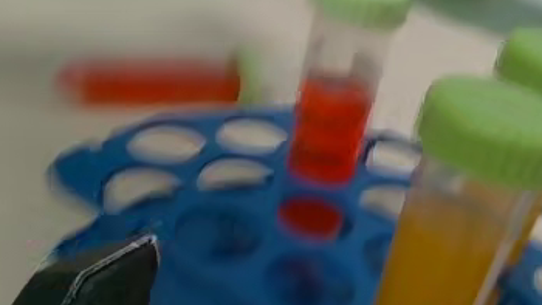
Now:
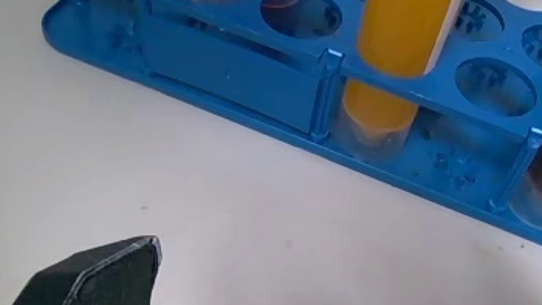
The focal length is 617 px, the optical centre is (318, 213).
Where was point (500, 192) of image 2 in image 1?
out of view
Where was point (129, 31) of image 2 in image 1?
hidden
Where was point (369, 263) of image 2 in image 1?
out of view
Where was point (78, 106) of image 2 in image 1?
out of view
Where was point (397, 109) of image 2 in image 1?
out of view
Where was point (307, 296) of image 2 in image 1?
out of view
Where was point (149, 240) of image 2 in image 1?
on the gripper
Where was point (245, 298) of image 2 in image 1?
out of view
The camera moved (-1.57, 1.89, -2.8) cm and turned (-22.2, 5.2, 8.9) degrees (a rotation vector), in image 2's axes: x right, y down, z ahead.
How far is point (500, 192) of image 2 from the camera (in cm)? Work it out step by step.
In image 1: out of view, so can't triangulate
Depth: about 21.9 cm
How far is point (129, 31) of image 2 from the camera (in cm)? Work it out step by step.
In image 1: hidden, so can't triangulate
Depth: about 24.2 cm
